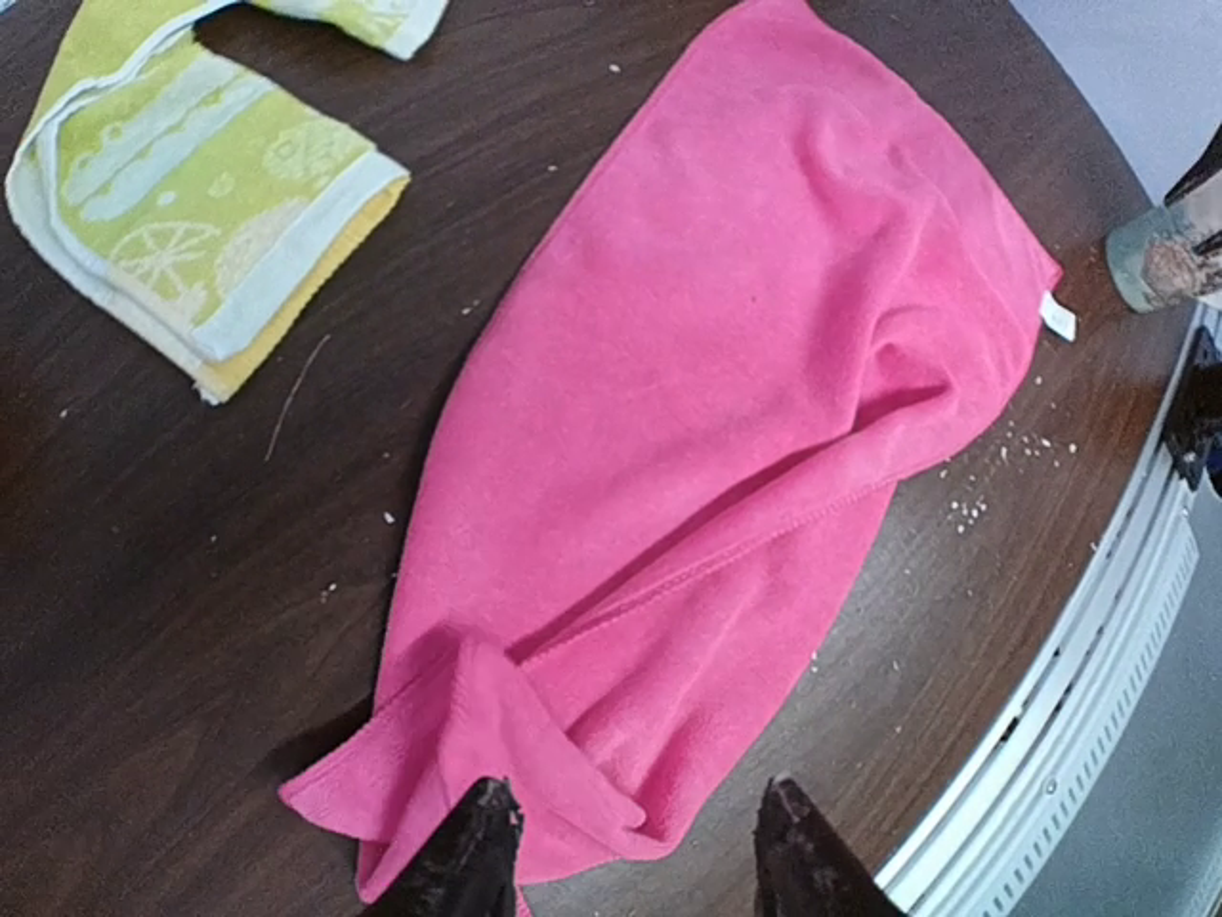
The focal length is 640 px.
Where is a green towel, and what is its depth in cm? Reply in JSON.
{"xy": [184, 191], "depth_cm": 21.1}
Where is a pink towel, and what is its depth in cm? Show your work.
Location: (774, 314)
Edge pixels: (468, 364), (826, 632)
Size in pixels = sqrt((826 - 468)^2 + (632 - 364)^2) = 447 px
Actual size ≈ 18.9 cm
Depth = focal length * actual size / size in pixels = 640 * 18.9 / 447 = 27.1 cm
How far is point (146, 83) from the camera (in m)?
0.200
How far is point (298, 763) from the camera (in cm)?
20.7
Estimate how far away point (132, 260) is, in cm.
19.8
